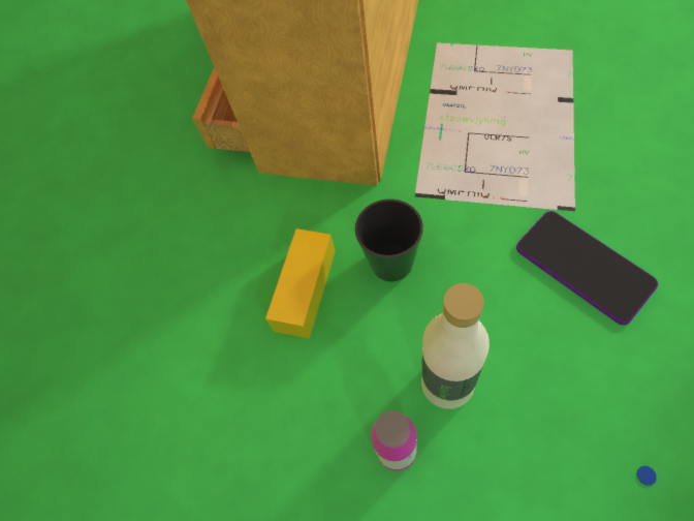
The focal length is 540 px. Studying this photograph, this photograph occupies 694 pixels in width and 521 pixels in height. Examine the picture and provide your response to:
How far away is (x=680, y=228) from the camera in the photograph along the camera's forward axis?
66.5 centimetres

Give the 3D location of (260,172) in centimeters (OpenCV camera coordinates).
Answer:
(-12.1, -12.5, 77.6)

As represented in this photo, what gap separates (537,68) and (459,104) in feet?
0.459

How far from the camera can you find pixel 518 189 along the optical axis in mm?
718

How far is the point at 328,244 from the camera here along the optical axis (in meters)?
0.668

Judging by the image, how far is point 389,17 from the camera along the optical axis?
0.655 m

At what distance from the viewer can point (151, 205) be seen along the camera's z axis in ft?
2.536

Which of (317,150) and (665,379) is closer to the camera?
(665,379)

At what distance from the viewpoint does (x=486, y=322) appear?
638 millimetres

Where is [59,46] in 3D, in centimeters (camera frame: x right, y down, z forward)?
(-48.8, -36.5, 95.2)

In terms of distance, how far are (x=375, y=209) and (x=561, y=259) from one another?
23.8cm

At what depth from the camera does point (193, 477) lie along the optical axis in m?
0.596

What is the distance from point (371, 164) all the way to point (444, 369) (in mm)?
325

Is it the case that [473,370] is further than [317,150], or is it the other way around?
[317,150]

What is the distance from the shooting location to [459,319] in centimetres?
40.3
